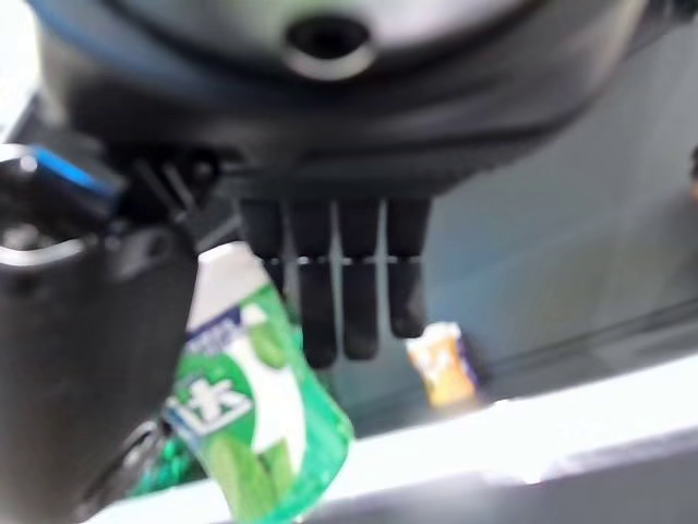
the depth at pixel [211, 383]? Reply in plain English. The camera sees pixel [211, 383] at a depth of 8.3 centimetres.
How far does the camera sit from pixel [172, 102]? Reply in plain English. Seen from the camera, pixel [172, 102] lies at a depth of 4.8 centimetres.
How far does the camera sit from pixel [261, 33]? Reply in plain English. From the viewpoint of this photo, pixel [261, 33] is 4.3 centimetres away.
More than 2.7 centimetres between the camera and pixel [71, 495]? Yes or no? yes
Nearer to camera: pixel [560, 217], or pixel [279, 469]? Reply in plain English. Looking at pixel [560, 217] and pixel [279, 469], the camera sits closer to pixel [279, 469].
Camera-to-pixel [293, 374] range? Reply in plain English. Looking through the camera, pixel [293, 374] is about 8.6 centimetres away.
